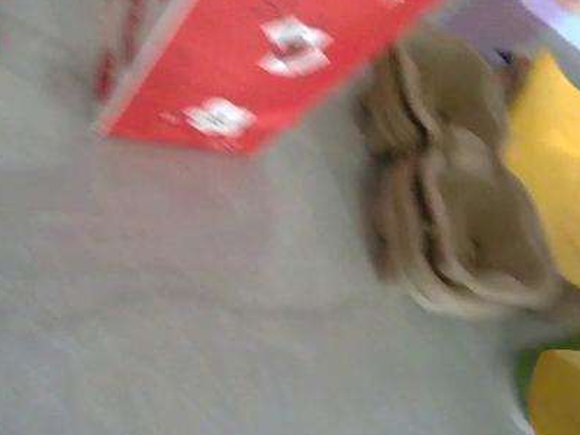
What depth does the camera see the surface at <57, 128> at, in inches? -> 12.7 inches
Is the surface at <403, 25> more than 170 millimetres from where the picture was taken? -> yes
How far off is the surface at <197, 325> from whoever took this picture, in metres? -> 0.329 metres
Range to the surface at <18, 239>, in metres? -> 0.290 metres
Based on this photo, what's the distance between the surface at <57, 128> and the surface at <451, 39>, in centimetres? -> 30.3 centimetres
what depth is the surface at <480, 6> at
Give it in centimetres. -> 58.0 centimetres
